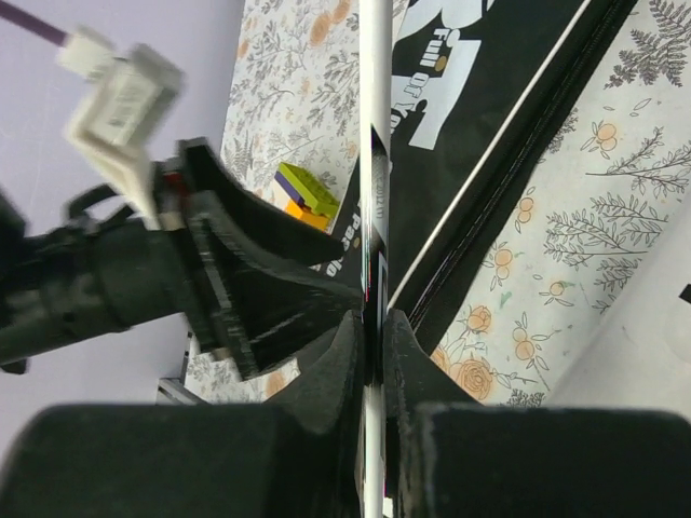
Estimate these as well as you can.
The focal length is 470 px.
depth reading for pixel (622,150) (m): 0.25
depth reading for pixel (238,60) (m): 0.73
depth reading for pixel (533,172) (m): 0.29
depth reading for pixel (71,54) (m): 0.20
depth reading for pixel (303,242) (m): 0.32
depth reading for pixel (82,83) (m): 0.71
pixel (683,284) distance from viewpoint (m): 0.16
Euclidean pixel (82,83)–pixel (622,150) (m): 0.73
